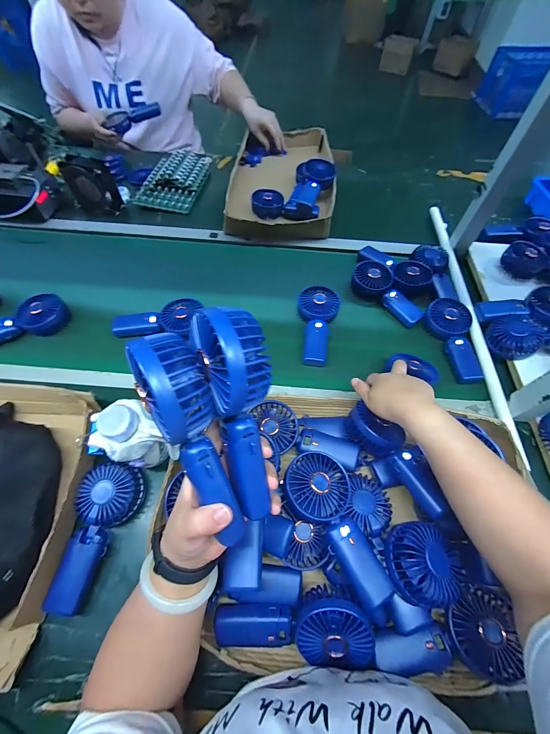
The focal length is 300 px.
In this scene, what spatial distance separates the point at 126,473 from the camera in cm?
43.3

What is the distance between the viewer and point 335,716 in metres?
0.222

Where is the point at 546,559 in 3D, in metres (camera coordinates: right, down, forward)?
(0.241, 0.171, 0.264)

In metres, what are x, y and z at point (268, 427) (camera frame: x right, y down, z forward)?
(-0.010, 0.092, 0.457)

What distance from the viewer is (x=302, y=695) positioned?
0.800 ft

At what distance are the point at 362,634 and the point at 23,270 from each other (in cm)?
108.5

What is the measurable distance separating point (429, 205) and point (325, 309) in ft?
1.674

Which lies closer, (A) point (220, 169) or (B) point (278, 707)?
(B) point (278, 707)

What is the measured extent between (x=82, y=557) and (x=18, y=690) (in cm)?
14.1

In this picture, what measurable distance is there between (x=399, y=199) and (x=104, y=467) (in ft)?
3.221

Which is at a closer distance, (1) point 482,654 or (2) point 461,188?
(1) point 482,654

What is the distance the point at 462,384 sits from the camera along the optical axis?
0.570 metres

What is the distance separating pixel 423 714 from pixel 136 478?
40.0 cm

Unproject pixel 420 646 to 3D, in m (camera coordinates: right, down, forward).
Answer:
(0.167, 0.321, 0.343)

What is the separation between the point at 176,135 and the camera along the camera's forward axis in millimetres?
1038

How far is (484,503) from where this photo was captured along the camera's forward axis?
0.306 metres

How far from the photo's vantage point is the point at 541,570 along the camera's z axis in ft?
0.883

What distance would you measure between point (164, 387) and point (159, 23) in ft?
3.913

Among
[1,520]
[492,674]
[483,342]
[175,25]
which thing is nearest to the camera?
[492,674]

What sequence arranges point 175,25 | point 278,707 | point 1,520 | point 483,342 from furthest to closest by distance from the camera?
point 175,25 > point 483,342 > point 1,520 > point 278,707

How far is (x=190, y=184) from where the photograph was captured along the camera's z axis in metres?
0.838

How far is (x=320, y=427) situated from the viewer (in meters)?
0.499

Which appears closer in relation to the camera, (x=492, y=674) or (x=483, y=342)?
(x=492, y=674)
